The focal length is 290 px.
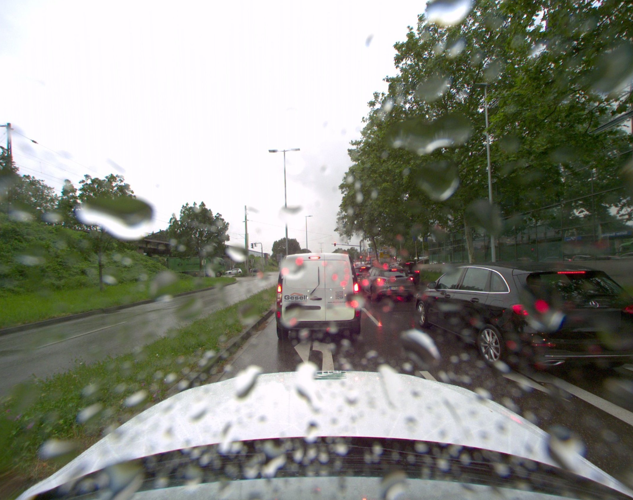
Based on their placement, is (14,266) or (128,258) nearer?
(14,266)

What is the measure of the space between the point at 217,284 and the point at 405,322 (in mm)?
20751

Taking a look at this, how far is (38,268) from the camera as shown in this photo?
1924 cm

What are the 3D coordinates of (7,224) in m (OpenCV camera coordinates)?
(-22.22, -1.78, 20.86)

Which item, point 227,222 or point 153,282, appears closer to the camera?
point 153,282

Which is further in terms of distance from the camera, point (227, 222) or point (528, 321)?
point (227, 222)

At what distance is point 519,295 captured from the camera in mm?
3749

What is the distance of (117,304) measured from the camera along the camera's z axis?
44.9 feet

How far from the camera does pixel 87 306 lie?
40.8 ft

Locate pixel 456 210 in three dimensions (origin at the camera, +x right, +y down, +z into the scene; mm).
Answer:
(8819, -2418, 17987)

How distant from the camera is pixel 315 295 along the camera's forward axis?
18.2 ft

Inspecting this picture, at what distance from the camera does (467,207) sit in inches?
646

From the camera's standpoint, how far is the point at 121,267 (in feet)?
84.2

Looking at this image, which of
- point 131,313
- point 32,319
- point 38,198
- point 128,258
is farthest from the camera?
point 38,198

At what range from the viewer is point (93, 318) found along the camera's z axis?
1223cm

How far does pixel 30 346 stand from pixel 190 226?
28358mm

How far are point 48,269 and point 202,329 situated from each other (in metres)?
21.0

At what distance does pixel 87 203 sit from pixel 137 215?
3238mm

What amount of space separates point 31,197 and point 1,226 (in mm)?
57767

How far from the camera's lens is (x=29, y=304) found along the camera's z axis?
463cm

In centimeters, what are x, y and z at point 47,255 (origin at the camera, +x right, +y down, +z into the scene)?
(-2066, 45, 2216)

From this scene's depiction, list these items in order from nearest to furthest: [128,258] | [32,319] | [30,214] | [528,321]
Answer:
[528,321] < [32,319] < [128,258] < [30,214]

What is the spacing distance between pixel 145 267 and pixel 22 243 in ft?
35.5
